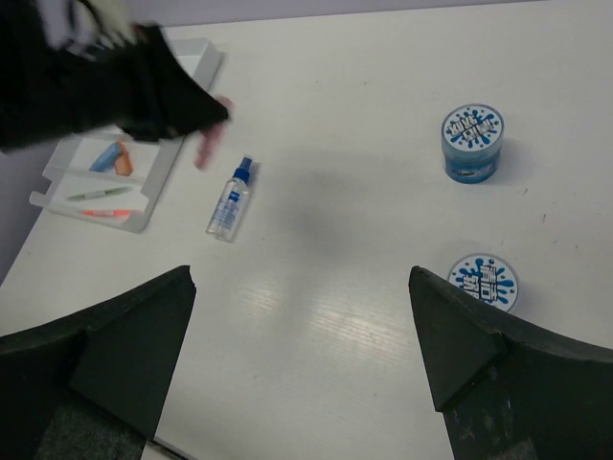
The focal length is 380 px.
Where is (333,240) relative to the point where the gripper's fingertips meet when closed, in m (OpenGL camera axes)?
(0.030, 0.003, -0.335)

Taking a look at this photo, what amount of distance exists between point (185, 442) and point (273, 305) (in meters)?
0.194

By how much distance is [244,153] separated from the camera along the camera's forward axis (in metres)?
0.591

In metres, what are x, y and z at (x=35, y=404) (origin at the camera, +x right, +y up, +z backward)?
(-0.050, -0.032, -0.066)

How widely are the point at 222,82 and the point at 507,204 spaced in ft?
1.687

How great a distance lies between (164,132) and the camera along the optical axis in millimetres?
339

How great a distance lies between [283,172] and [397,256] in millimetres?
211

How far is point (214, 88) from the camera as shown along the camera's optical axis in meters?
0.677

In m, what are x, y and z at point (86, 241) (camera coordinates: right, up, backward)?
(-0.392, -0.024, -0.641)

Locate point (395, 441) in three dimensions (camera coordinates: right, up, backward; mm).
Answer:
(81, -217, -378)

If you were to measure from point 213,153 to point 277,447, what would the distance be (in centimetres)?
43.4

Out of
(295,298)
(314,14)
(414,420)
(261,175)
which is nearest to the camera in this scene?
(414,420)

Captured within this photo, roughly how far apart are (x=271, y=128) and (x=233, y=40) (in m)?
0.248

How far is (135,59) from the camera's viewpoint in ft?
1.006

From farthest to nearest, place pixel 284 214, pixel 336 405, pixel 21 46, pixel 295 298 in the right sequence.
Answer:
pixel 284 214, pixel 295 298, pixel 336 405, pixel 21 46

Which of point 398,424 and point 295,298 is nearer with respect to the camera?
point 398,424

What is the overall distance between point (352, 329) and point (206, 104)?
0.957 ft

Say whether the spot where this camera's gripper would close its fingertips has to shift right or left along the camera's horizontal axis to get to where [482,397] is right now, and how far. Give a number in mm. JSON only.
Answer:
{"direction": "right", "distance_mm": 44}

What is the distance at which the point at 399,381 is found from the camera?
0.397m

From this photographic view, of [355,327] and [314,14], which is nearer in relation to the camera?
[355,327]

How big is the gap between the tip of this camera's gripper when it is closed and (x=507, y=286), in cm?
25.8

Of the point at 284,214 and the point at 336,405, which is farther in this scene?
the point at 284,214

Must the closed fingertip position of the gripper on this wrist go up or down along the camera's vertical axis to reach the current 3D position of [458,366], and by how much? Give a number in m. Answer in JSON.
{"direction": "down", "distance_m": 0.017}

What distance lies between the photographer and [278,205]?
53.4 centimetres

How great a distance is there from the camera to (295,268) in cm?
48.7

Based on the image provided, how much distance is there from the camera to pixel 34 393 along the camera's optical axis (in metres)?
0.066

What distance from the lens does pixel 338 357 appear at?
0.427m
